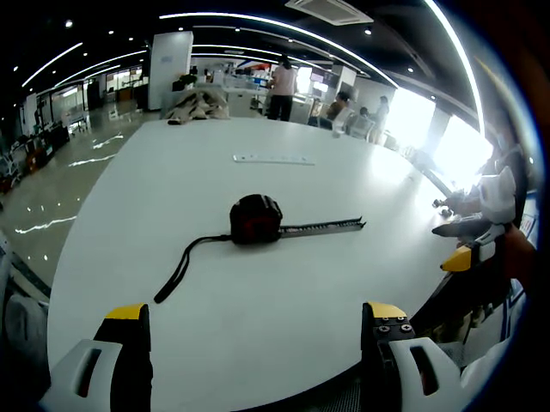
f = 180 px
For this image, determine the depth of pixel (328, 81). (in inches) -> Depth: 113.1 in.
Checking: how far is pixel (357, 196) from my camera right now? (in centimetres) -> I'd say 52.7 cm.
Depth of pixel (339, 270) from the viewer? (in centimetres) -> Looks like 31.2 cm.
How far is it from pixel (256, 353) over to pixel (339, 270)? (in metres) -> That's roughly 0.209 m.
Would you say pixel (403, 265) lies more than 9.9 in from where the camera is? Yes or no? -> yes
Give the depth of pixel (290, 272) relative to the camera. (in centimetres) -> 29.6 cm.
